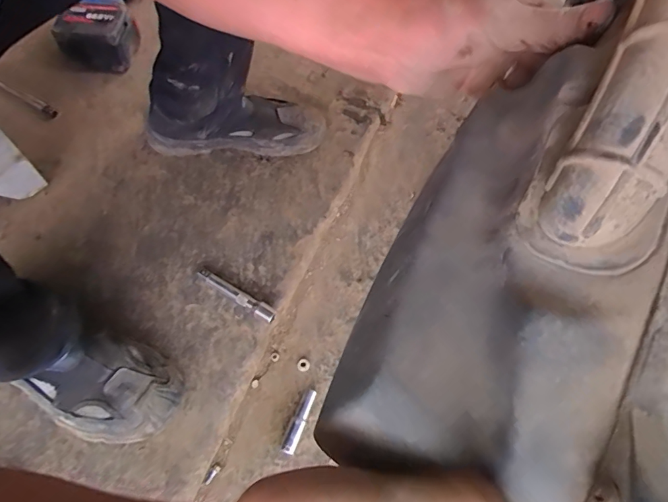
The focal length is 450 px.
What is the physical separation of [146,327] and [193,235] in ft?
0.485

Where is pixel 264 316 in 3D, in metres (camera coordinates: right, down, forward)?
(-0.092, 0.086, 0.591)

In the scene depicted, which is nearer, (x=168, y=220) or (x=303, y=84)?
(x=168, y=220)

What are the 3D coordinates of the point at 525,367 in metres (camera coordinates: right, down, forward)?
(0.059, 0.036, 0.137)

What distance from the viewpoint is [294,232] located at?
666 mm

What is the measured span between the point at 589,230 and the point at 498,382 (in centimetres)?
5.8

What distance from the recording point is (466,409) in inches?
5.79

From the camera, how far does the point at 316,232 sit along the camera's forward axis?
66.9cm

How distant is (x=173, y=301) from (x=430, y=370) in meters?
0.522

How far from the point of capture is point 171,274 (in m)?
0.632

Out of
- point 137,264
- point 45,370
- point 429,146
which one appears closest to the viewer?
point 45,370

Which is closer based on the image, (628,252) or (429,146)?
(628,252)

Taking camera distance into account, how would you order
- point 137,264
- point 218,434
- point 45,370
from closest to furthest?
1. point 45,370
2. point 218,434
3. point 137,264

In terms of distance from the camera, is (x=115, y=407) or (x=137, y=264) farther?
(x=137, y=264)

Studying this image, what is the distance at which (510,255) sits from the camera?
0.164 meters

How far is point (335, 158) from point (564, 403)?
637 millimetres

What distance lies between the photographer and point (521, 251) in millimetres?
162

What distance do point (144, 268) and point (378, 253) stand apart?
340 mm

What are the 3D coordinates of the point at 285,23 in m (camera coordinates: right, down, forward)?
(-0.035, -0.161, 0.319)

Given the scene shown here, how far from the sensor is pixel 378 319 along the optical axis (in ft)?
0.595

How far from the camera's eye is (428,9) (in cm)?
27.5

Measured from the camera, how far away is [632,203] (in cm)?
14.3

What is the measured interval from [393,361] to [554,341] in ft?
0.175
